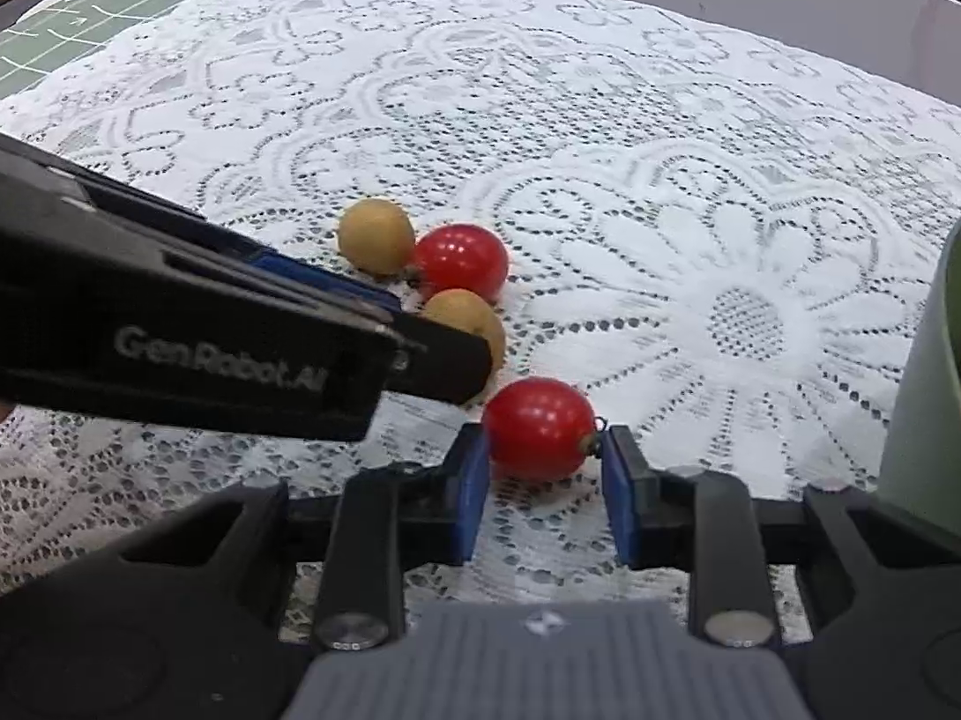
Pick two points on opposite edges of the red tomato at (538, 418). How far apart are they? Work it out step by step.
Physical size ≈ 2.4 cm
Endpoints: (528, 378), (554, 482)
Apparent size = √((554 − 528)² + (482 − 378)²) = 107 px
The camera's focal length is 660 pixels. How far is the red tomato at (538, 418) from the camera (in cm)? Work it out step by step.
Distance = focal length × physical size ÷ apparent size = 660 × 2.4 ÷ 107 = 14.8 cm
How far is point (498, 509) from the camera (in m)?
0.169
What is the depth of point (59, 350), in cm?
6.4
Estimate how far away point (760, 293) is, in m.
0.241
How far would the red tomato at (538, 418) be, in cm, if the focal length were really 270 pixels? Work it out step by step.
Distance = focal length × physical size ÷ apparent size = 270 × 2.4 ÷ 107 = 6.1 cm
